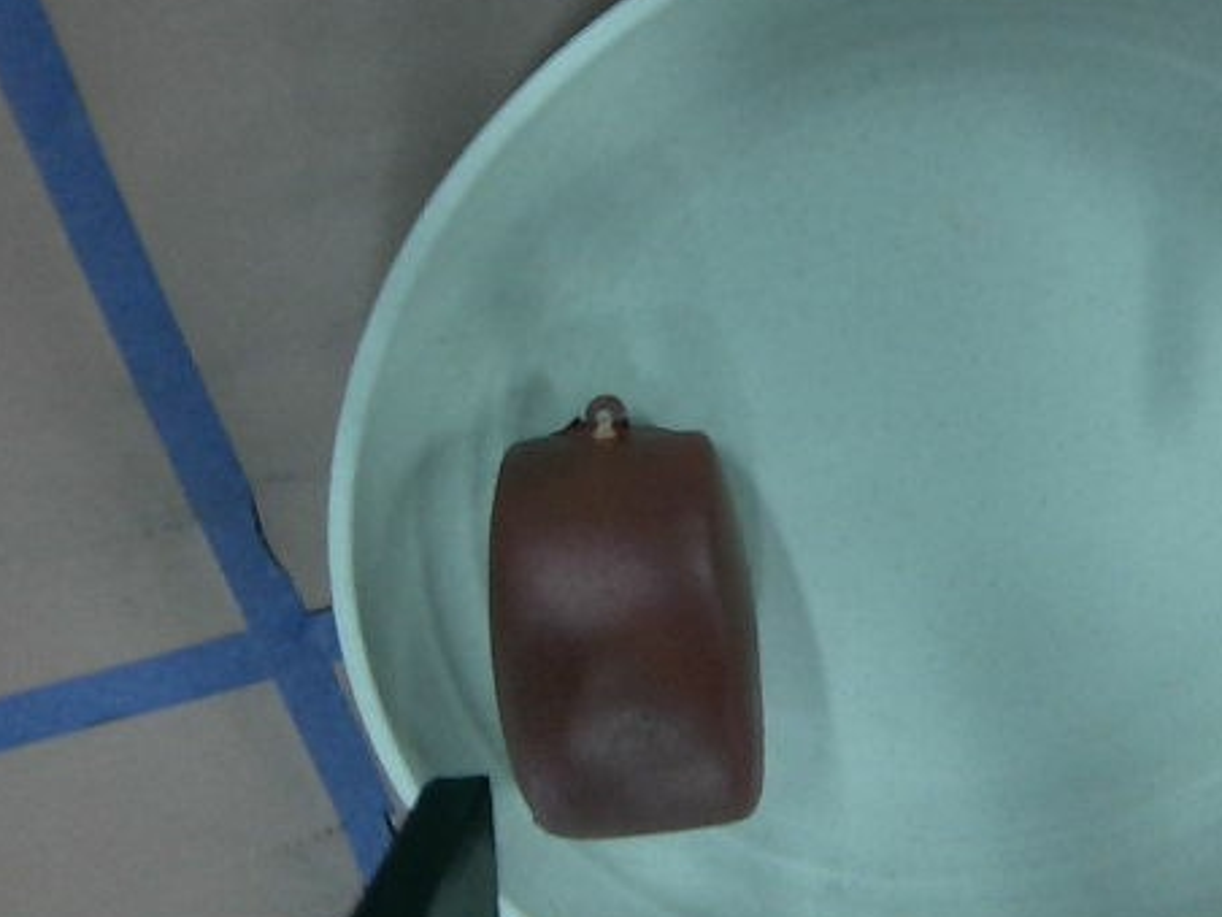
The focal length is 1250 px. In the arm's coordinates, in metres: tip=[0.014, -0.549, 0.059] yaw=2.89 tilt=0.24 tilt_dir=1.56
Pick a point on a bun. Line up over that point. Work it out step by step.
Bun: at (623, 637)
Going straight down, the gripper lands at: (827, 590)
Offset right in the picture: about -0.031 m
Offset up in the picture: about 0.016 m (as if seen from straight overhead; perspective puts the point's pixel below the landing spot)
Picture right, in the arm's axes = (cos(yaw), sin(yaw)) = (cos(2.89), sin(2.89)) = (-0.969, 0.249)
Picture up, in the arm's axes = (-sin(yaw), cos(yaw)) = (-0.249, -0.969)
Move = offset right * picture right + offset up * picture up = -0.031 * (-0.969, 0.249) + 0.016 * (-0.249, -0.969) = (0.026, -0.023) m
Goal = tip + move = (0.014, -0.549) + (0.026, -0.023) = (0.040, -0.572) m
Distance to move = sqrt(0.026^2 + (-0.023)^2) = 0.035 m
Lined up before moving (within 0.02 m)? 0.035 >= 0.02, so no
